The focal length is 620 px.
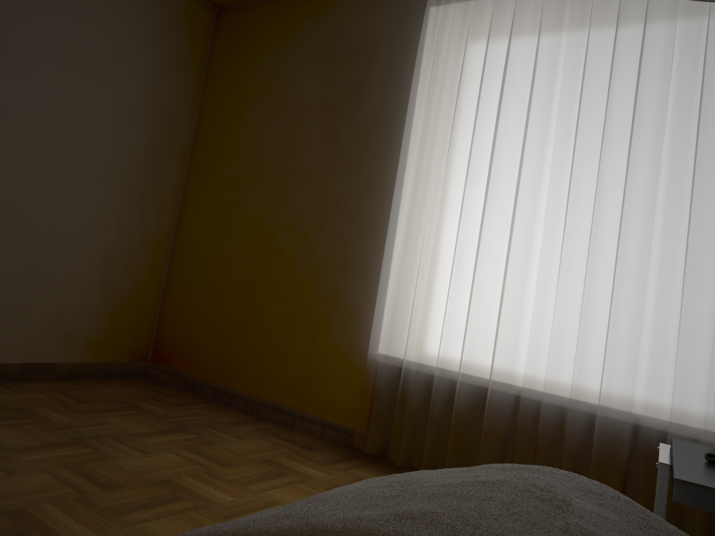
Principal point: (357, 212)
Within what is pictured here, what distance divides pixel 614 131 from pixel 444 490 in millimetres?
1893

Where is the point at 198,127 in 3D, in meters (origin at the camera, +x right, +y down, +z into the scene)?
(-1.05, -0.56, 4.06)

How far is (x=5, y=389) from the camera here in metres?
3.06

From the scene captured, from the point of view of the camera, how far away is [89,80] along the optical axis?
3.48 m

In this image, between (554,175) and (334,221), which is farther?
(334,221)

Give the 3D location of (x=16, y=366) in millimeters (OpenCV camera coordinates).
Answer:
(-1793, 811, 3242)

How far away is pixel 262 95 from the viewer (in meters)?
3.76

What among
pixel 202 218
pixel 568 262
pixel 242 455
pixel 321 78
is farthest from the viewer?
pixel 202 218

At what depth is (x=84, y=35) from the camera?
3.44m

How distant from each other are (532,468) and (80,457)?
5.99 ft

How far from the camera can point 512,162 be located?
2.67 metres

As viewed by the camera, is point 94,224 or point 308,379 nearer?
point 308,379

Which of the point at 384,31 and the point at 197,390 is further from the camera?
the point at 197,390

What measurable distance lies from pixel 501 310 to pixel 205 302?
1918 mm

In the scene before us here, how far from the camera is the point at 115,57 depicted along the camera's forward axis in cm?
360

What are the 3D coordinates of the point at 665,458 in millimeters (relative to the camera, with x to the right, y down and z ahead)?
(719, 576, 1441)

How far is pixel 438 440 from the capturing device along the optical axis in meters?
2.62

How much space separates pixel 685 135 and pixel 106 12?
120 inches

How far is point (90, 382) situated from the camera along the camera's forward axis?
3496 millimetres

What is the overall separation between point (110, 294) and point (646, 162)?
2.96 meters

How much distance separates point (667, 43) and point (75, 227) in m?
3.07

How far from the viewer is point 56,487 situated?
6.43 ft

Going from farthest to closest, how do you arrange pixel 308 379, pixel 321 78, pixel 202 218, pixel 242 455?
1. pixel 202 218
2. pixel 321 78
3. pixel 308 379
4. pixel 242 455
